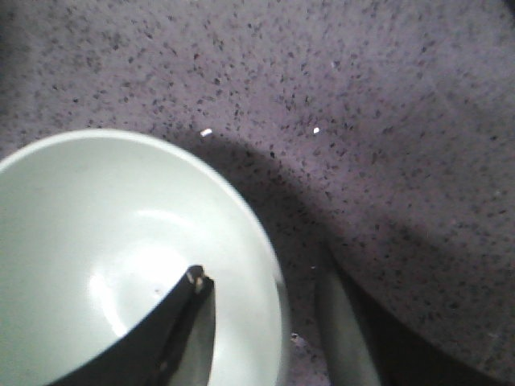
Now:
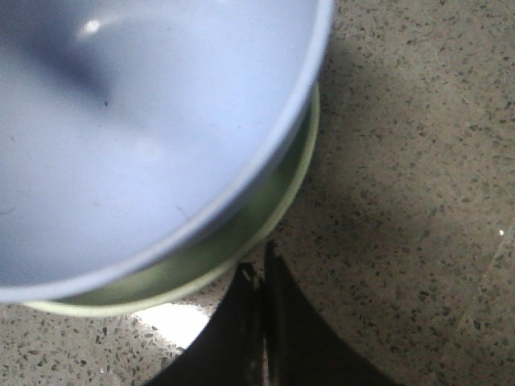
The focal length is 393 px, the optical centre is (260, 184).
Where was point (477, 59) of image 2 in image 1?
[460, 147]
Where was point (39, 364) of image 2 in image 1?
out of view
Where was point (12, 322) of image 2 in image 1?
out of view
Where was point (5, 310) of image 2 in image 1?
out of view
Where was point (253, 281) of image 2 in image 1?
on the gripper
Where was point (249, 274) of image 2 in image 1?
on the gripper
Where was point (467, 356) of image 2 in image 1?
out of view
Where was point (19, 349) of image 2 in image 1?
out of view
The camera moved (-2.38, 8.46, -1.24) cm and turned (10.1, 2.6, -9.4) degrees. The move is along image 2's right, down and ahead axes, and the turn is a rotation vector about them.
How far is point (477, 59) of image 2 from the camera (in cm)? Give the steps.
Same point in image 1: (460, 147)
Lens distortion: small
Corrected for the turn = (460, 147) rotated by (-10.1, -2.6, 9.4) degrees = (437, 247)
Shift in y = 247 - 59 = 188 px
Pixels from centre = 247 - 184 = 63 px
Depth = (focal length · move down - pixels from centre · move ahead) / shift = (393 · 8.46 - 63 · (-1.24)) / 188 = (3324.78 - (-78.12)) / 188 = 3402.9 / 188 = 18.1 cm
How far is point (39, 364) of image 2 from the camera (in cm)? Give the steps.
Same point in image 1: out of view, so can't triangulate
Estimated depth ≈ 16.0 cm
